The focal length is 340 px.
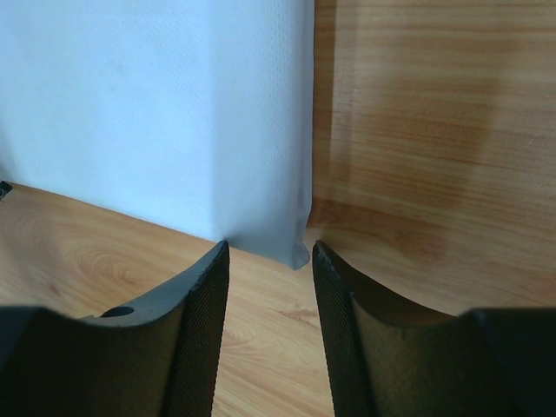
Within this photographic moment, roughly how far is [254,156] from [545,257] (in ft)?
0.337

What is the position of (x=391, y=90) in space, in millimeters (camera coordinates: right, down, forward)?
(38, -38, 109)

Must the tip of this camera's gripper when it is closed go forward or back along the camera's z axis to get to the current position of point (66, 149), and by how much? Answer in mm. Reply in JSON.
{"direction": "forward", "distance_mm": 27}

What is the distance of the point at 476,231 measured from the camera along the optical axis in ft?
0.379

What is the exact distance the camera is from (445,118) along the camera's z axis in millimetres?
105

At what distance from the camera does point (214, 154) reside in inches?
5.16

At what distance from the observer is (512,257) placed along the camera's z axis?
114 millimetres

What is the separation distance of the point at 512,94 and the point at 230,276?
0.148 meters

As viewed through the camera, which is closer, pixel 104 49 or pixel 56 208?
pixel 104 49

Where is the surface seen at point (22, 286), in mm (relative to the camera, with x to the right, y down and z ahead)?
(-264, 83, 348)

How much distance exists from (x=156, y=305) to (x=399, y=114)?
0.094m

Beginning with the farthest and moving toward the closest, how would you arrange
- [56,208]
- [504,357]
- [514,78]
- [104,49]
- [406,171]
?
[56,208]
[104,49]
[406,171]
[514,78]
[504,357]

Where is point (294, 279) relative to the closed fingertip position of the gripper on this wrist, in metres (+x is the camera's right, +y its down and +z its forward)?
(0.011, 0.015, 0.016)

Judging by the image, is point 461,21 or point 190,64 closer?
point 461,21

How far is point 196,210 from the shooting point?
0.146 meters

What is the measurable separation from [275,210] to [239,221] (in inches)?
0.71

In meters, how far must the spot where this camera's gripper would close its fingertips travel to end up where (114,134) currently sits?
0.090

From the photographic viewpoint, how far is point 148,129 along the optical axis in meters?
0.144

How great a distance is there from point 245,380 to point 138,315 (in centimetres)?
18.0

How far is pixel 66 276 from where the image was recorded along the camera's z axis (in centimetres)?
28.8

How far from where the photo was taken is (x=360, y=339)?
0.075 metres

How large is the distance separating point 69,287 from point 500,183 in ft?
1.072

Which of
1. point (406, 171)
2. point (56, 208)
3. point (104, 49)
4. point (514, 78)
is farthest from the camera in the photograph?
point (56, 208)

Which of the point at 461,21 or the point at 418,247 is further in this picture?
the point at 418,247

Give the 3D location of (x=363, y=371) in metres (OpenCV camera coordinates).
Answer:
(0.019, 0.035, 0.072)

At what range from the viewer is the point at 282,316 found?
18.0 cm

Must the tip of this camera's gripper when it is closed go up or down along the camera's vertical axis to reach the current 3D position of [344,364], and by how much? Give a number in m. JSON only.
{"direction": "down", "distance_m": 0.023}
